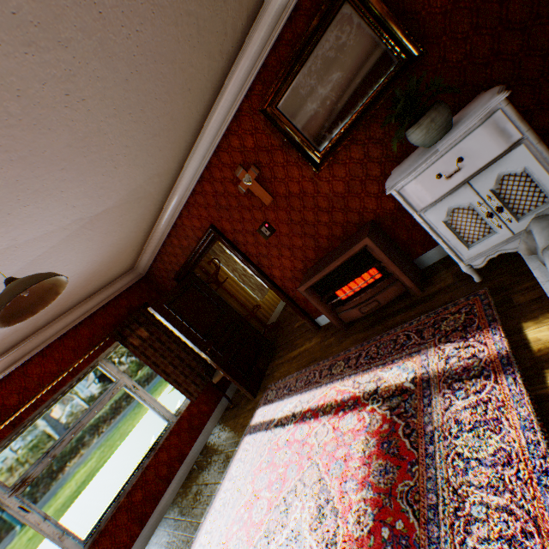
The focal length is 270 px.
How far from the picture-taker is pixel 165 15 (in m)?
1.87

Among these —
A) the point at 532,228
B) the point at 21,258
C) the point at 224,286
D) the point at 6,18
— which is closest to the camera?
the point at 532,228

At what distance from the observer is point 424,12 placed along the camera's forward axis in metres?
2.29

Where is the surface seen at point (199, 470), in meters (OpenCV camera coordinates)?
(-1.14, 2.97, 4.16)

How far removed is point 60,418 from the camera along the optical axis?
185 feet

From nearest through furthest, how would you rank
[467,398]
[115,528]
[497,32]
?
[467,398] → [497,32] → [115,528]

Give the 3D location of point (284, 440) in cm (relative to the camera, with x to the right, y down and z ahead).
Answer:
(11, 180, 297)

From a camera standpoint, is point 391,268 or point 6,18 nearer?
point 6,18

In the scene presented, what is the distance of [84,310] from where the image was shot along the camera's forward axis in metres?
4.69

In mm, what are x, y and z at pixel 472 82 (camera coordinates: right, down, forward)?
(1730, -1678, 2402)

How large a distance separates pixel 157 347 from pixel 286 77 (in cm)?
463

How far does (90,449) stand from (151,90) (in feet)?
251

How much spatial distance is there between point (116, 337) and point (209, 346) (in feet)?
5.51

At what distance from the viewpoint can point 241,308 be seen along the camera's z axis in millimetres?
6812

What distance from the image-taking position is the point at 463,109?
7.83ft

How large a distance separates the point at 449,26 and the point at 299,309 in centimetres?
361

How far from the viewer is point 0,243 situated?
2227 millimetres

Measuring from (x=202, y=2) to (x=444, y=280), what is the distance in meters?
3.25

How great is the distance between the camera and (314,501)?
209cm

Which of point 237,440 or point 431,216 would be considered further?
point 237,440

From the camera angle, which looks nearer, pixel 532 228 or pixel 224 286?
pixel 532 228

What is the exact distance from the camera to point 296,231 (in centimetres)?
384

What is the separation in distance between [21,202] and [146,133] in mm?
1211
